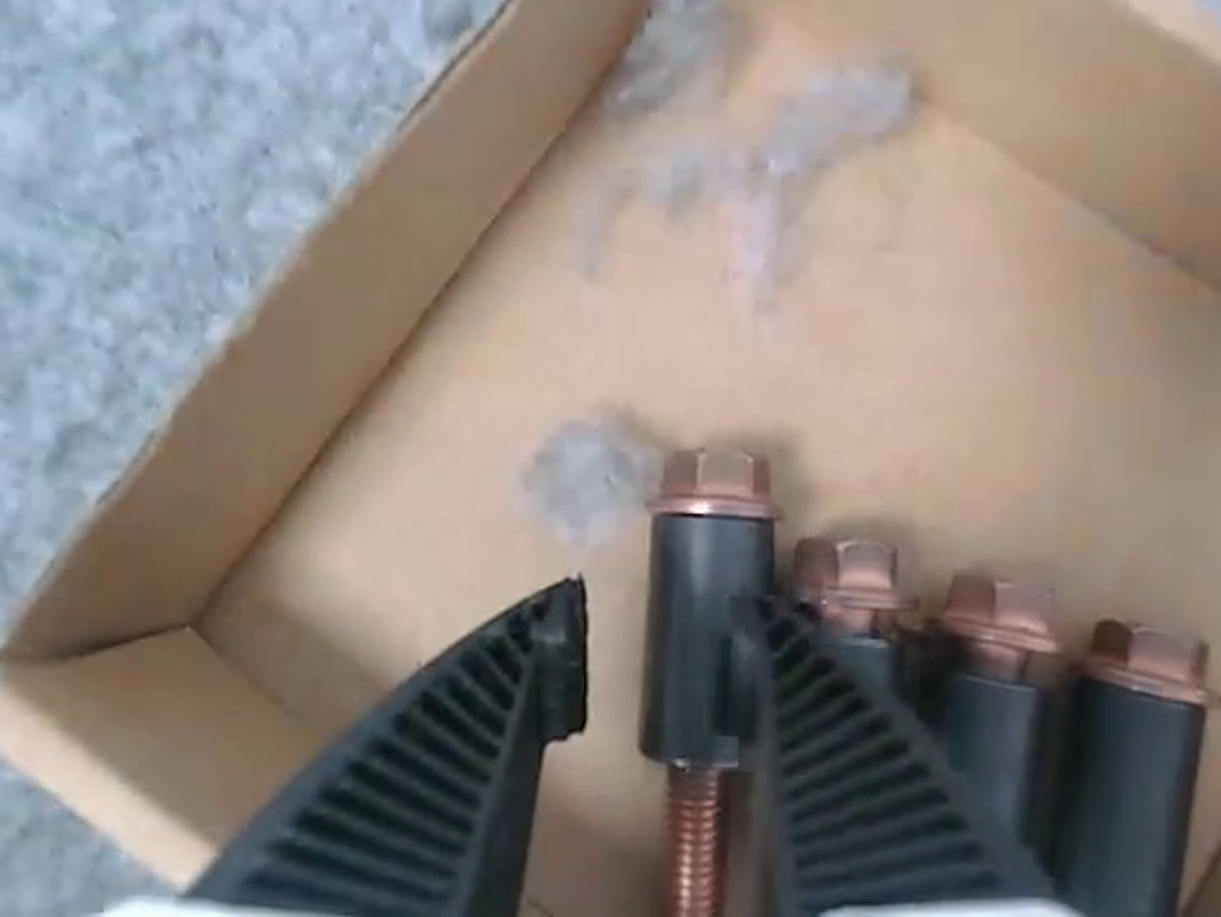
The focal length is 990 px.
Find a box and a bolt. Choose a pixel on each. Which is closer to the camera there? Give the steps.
Box: at (1067, 344), depth ≈ 20.1 cm
Bolt: at (1155, 662), depth ≈ 16.5 cm
Compare the depths: 16.5 < 20.1
Closer to the camera: bolt
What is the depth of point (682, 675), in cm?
16.3
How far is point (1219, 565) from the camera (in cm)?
19.5
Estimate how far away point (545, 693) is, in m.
0.117
